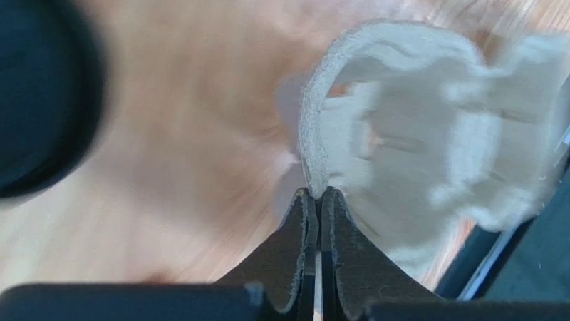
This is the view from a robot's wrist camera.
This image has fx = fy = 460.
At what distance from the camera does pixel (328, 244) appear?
9.9 centimeters
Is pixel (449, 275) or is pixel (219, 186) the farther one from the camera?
Pixel (449, 275)
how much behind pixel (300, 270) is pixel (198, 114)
17.3 centimeters
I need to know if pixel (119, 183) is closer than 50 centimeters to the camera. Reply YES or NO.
YES
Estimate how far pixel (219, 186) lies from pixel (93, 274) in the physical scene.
8.7 centimeters
